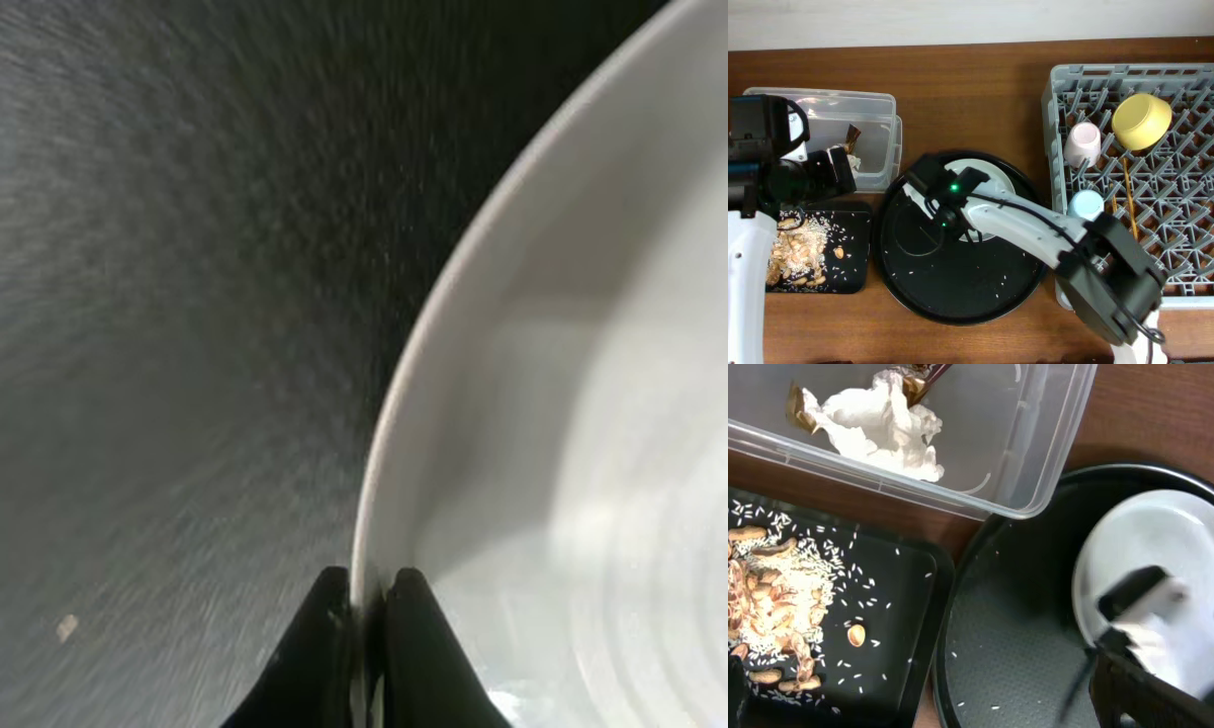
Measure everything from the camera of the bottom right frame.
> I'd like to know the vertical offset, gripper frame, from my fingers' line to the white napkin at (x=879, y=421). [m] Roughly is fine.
Should be 0.04 metres up.
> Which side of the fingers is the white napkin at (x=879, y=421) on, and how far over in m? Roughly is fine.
Probably 0.03 metres left.
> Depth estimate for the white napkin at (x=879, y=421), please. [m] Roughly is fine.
I'd estimate 0.27 metres.
